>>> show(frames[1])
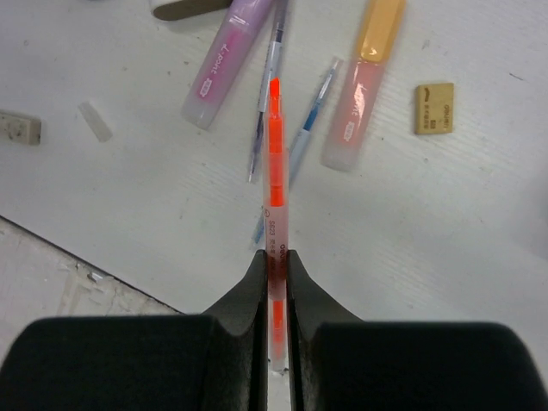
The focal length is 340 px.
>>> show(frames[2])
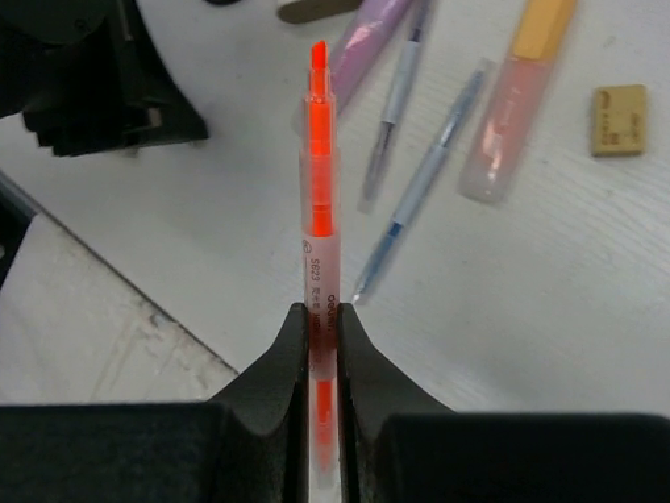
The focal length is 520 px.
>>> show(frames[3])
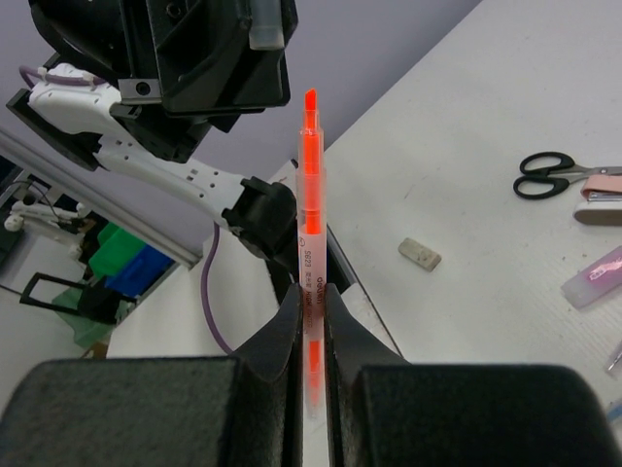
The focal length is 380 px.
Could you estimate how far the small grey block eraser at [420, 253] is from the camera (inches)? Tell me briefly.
It's roughly 17.1 in from the lens.
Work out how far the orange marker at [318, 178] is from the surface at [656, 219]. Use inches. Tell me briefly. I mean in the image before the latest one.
Best guess: 7.9 in.
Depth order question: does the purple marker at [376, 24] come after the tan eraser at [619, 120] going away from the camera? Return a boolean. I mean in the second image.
true
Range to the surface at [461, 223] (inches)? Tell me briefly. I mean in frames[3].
Maybe 17.1 in.
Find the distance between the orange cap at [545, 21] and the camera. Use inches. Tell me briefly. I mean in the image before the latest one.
Close to 10.1 in.
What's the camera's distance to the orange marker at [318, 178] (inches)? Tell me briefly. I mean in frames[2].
I'd estimate 4.8 in.
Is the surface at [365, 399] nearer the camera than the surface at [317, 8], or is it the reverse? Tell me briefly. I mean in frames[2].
Pretty sure it's the surface at [365, 399].
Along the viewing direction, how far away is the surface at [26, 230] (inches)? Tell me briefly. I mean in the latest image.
51.5 in from the camera.
